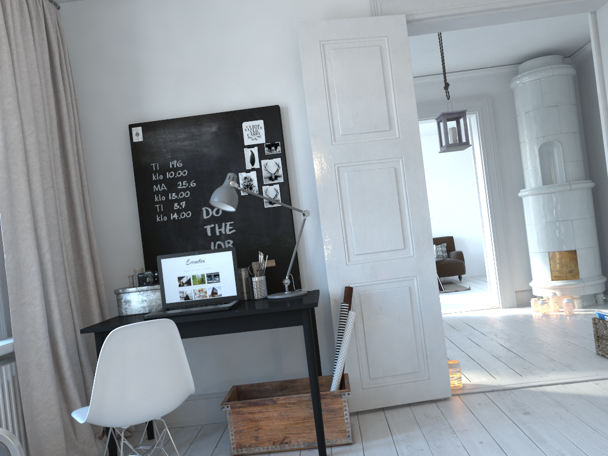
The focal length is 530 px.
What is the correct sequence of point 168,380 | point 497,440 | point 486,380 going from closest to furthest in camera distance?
point 168,380
point 497,440
point 486,380

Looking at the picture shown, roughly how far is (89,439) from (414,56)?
4.56 m

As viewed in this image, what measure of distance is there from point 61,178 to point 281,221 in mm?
1276

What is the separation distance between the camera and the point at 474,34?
16.3 ft

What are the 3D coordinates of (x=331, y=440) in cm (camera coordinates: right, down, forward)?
(14, 103, 267)

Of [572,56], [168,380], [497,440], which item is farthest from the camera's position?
[572,56]

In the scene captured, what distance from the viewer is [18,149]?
2552 millimetres

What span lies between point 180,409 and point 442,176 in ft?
26.3

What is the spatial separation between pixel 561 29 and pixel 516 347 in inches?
125

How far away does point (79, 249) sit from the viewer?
3.02m

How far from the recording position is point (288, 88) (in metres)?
3.29

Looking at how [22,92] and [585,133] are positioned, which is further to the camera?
[585,133]

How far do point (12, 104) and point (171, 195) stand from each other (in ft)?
3.29

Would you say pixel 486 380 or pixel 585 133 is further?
pixel 585 133

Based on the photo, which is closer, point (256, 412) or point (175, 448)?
point (175, 448)

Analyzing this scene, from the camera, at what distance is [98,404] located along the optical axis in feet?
6.55

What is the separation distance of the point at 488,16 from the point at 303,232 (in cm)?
178

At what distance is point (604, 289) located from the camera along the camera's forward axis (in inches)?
222

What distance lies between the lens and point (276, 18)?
3.30 metres

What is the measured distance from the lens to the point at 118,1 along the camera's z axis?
11.0ft

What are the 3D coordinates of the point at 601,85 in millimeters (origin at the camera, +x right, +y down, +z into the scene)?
(1960, -1006, 3473)

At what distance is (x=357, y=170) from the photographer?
3.14 m

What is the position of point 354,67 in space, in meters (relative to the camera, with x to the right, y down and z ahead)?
(0.30, -1.02, 3.14)
